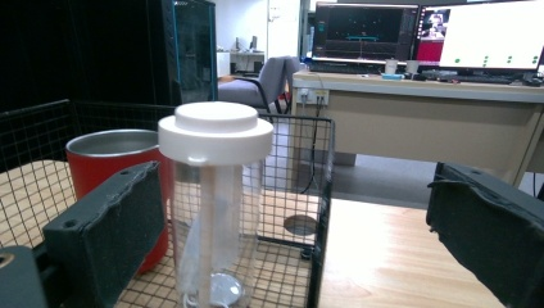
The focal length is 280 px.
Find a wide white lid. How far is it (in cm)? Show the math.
Location: (214, 134)
Opposite edges: (159, 133), (271, 133)
Apparent size = 271 - 159 = 112 px
Actual size ≈ 7.6 cm
Distance = focal length · actual size / apparent size = 280 · 7.6 / 112 = 19.0 cm
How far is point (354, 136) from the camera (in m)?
1.53
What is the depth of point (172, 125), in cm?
19.7
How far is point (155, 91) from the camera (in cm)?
132.6
